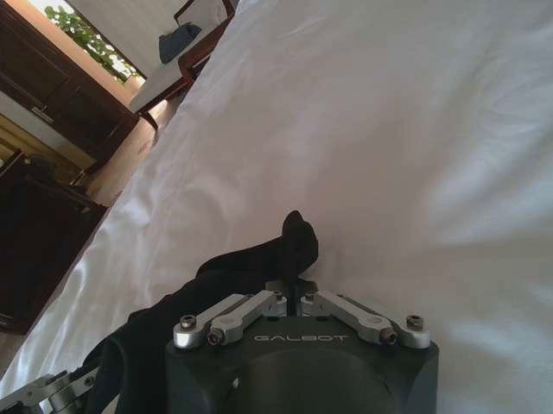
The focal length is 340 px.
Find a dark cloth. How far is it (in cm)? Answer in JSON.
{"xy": [175, 42], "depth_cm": 329.8}
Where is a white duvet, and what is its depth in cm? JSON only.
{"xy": [392, 120], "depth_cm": 27.1}
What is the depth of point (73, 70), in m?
4.298
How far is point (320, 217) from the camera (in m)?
0.258
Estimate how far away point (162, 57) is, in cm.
344.2
